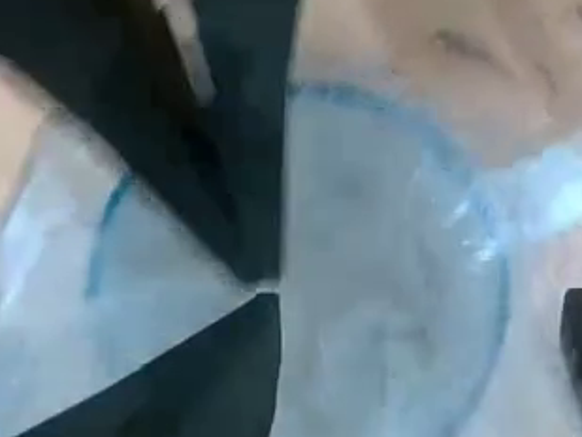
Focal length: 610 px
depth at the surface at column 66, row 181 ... 0.25m
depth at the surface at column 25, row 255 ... 0.25m
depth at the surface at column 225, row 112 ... 0.11m
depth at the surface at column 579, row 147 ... 0.22m
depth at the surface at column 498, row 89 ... 0.22m
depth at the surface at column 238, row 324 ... 0.09m
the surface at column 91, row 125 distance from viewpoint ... 0.10m
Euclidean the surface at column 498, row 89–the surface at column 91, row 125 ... 0.16m
